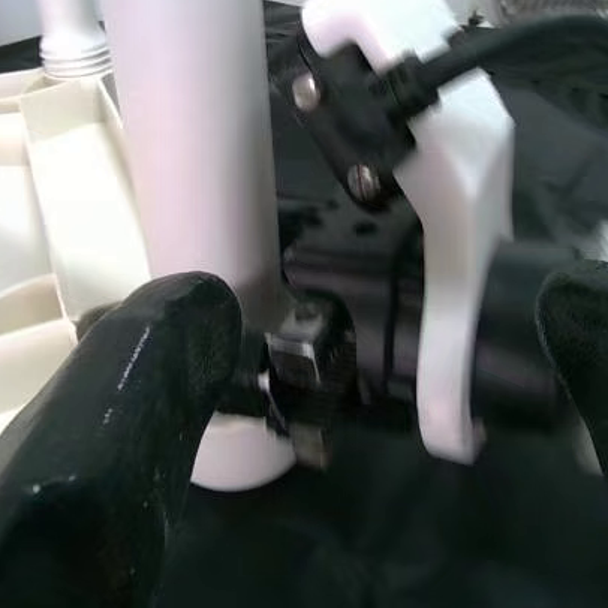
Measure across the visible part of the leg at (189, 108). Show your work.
Physical size ≈ 3.1 cm
Edges: (122, 114), (266, 102)
Size in pixels = √((266 − 122)² + (114 − 102)²) = 144 px
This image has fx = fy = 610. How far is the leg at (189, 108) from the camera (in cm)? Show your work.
Depth = focal length × physical size ÷ size in pixels = 610 × 3.1 ÷ 144 = 13.1 cm
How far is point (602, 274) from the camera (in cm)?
8.8
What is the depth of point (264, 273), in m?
0.144
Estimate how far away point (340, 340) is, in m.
0.133
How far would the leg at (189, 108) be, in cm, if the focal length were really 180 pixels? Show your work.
Depth = focal length × physical size ÷ size in pixels = 180 × 3.1 ÷ 144 = 3.9 cm
